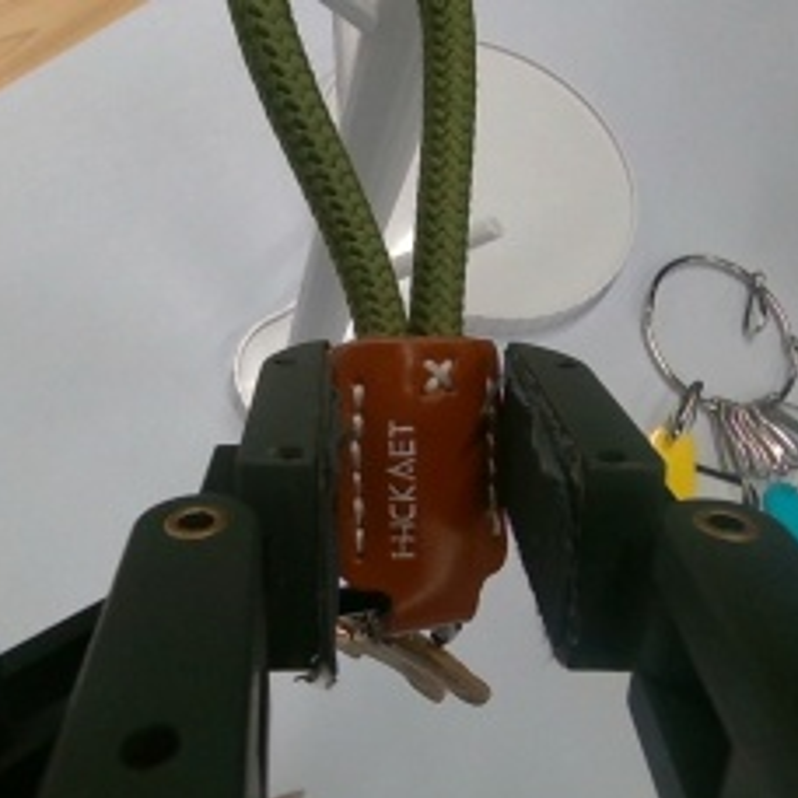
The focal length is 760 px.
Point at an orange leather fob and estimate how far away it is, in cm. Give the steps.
Position in the image: (418, 519)
Endpoints: (413, 342), (426, 628)
Apparent size = √((426 - 413)² + (628 - 342)²) = 286 px
True size ≈ 3.8 cm
Distance from the camera = focal length × true size / apparent size = 760 × 3.8 / 286 = 10.1 cm
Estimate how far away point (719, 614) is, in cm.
6.4
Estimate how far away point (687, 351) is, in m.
0.375
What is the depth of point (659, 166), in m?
0.416
